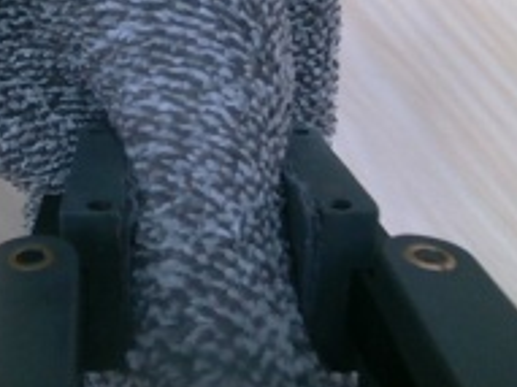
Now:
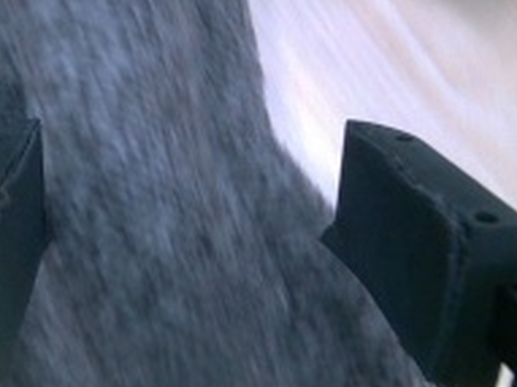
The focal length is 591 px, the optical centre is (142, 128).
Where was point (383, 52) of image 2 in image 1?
hidden
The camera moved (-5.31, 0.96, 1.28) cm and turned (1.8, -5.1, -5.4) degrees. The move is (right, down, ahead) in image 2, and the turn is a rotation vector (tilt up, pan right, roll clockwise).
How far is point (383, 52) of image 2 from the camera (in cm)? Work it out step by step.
Match in image 1: hidden, so can't triangulate
Depth by eye: about 15.6 cm
